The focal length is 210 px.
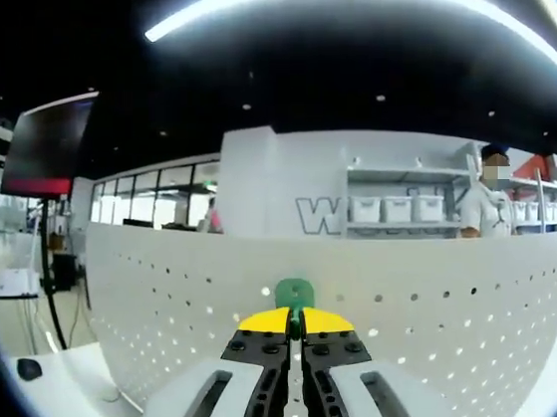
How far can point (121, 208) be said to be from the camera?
13.892ft

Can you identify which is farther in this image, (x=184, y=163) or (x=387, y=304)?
(x=184, y=163)

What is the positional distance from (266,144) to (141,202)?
11.178 ft

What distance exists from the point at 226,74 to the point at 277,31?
0.782 meters

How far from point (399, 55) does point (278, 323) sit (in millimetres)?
2365

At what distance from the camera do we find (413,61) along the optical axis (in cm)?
142.8

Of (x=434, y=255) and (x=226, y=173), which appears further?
(x=226, y=173)

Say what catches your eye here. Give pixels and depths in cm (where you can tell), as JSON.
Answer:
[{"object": "dark screen", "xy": [48, 143]}, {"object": "plate", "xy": [451, 312], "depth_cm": 9.7}, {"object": "green hook", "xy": [293, 293], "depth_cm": 12.3}, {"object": "person", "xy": [491, 208]}]

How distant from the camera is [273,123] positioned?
280.0 cm

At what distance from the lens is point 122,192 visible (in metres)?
4.363

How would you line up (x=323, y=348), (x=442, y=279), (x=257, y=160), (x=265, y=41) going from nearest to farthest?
(x=323, y=348)
(x=442, y=279)
(x=265, y=41)
(x=257, y=160)

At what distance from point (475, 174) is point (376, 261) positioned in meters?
2.623

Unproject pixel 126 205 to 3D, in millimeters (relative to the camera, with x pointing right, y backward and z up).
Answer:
(-3797, -4246, 86)

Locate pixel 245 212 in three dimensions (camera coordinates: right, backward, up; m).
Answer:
(-0.424, -2.700, -0.051)

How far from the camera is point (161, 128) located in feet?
9.371

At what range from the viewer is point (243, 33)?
1.422m

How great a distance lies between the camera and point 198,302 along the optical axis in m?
0.161

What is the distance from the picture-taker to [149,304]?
7.20 inches
